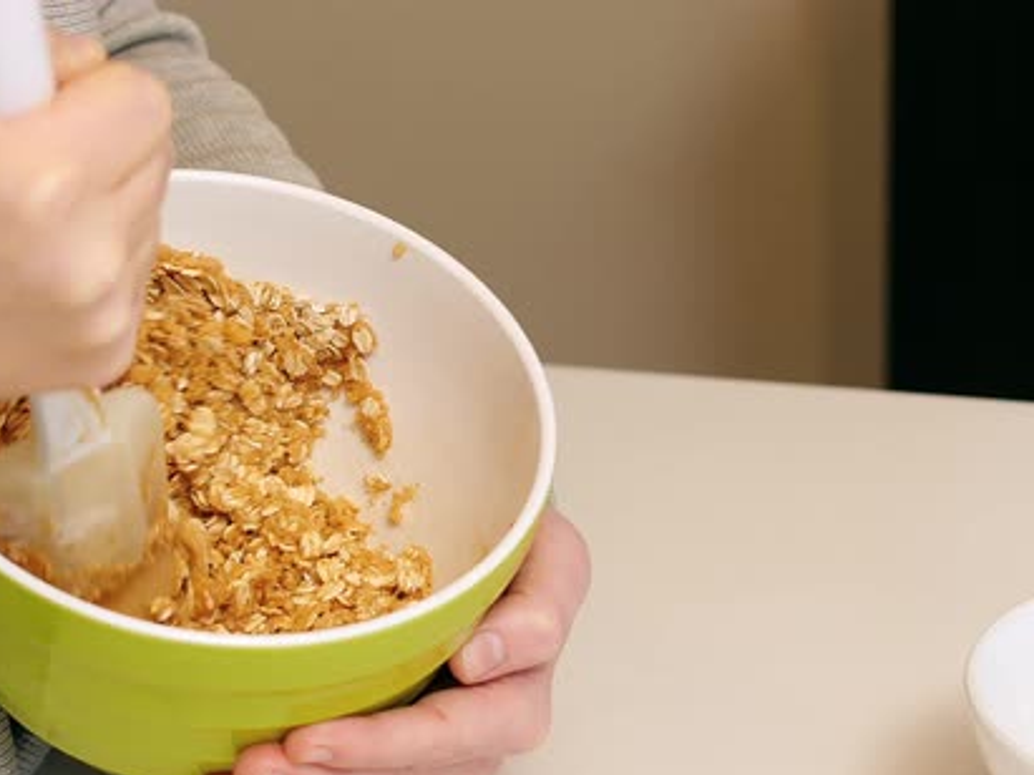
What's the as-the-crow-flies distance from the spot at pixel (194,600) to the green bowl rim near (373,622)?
8.3 cm.
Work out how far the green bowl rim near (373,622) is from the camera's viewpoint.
86.1 cm.
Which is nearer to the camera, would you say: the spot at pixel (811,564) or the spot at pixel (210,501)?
The spot at pixel (210,501).
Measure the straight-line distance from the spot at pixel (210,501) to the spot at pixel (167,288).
6.6 cm.
